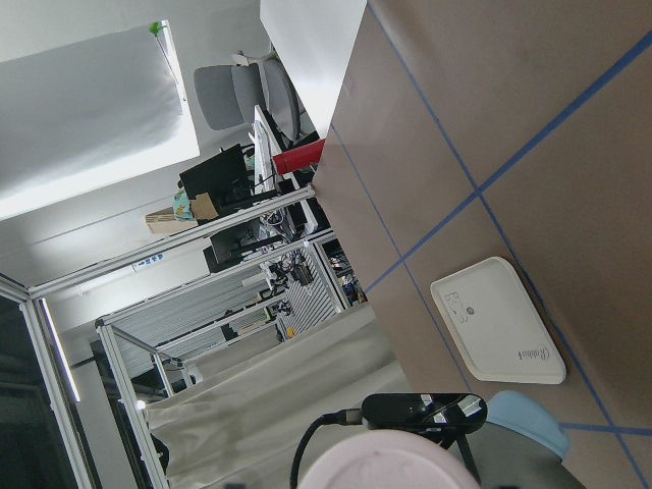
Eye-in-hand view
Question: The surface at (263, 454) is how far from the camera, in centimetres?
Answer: 185.1 centimetres

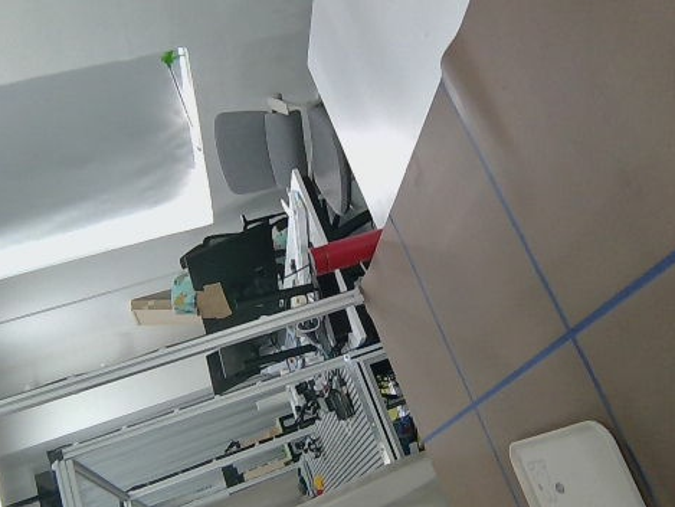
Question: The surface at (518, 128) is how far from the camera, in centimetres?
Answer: 80.1 centimetres

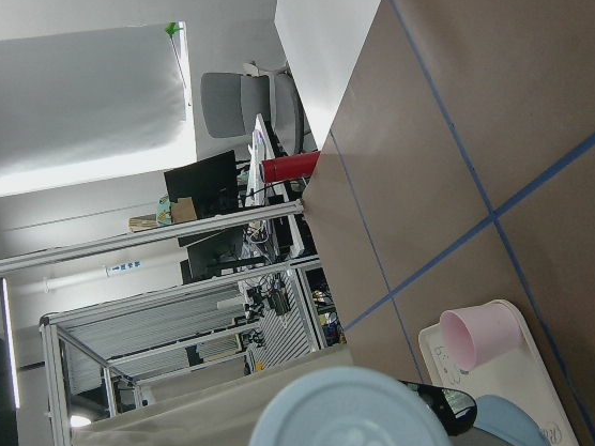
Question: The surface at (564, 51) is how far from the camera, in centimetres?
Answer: 47.5 centimetres

